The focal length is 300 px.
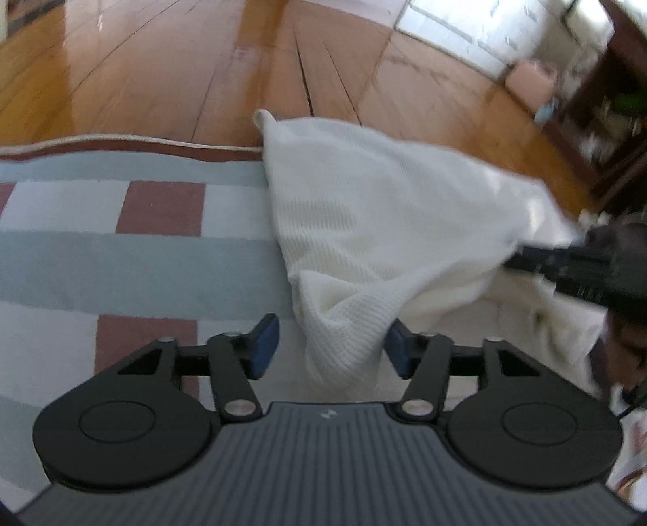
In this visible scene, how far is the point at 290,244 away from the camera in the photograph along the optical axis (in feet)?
0.637

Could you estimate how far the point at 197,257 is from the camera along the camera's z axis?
0.633 ft

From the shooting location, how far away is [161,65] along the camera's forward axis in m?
0.308

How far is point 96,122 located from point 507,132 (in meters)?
0.874

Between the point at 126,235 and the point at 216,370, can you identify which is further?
the point at 126,235

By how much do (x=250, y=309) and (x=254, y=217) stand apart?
7.5 centimetres

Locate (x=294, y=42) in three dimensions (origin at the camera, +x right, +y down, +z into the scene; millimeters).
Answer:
(-67, -448, 476)

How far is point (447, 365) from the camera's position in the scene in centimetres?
8.2

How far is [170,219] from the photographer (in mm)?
201

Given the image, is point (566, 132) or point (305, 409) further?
point (566, 132)

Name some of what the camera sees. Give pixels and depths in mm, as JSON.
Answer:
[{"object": "white garment", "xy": [375, 226], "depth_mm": 215}]

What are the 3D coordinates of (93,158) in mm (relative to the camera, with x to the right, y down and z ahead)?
(-217, -101, 202)

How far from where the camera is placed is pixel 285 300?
0.644ft

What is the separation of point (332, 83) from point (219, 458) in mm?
486

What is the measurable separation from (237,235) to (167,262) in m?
0.055

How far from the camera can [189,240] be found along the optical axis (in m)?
0.198

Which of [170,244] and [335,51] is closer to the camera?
[170,244]

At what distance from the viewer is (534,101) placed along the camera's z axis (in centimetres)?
101.3
